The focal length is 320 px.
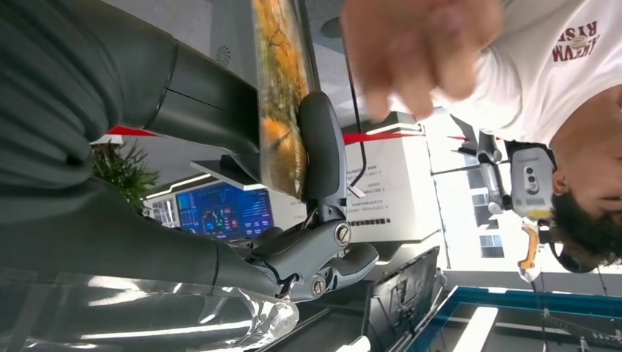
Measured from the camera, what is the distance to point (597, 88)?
0.643 meters

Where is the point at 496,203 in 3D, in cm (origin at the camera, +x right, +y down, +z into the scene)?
(109.7, 13.9, 184.4)

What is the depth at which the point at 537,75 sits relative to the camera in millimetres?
641

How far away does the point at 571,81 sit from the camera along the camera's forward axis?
64.3cm

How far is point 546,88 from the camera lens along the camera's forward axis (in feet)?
2.174

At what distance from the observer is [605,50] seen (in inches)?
23.95

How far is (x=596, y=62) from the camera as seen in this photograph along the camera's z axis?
61.8 cm

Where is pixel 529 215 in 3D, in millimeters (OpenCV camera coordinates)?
(1108, 179, 1583)

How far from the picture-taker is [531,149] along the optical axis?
5.063 ft

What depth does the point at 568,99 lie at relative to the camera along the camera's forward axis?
663mm

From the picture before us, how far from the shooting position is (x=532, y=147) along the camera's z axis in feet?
5.033
